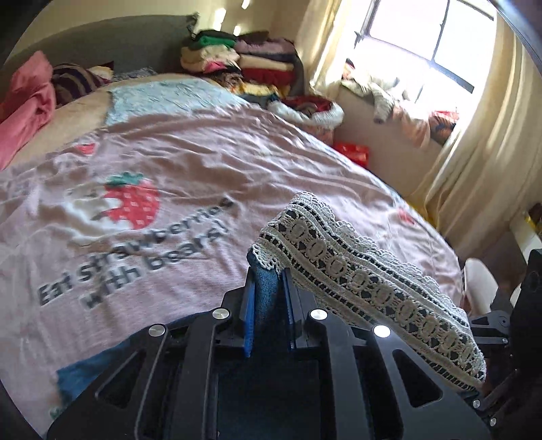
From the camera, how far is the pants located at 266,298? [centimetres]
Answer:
Around 11.2 centimetres.
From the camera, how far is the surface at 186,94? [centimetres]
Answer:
Around 71.4 centimetres.
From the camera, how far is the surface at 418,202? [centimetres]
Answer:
Around 123.8 centimetres.
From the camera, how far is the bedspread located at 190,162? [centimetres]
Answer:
Around 29.4 centimetres.
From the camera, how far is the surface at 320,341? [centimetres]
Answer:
Around 6.5 centimetres.
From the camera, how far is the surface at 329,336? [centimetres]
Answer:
Around 6.3 centimetres.
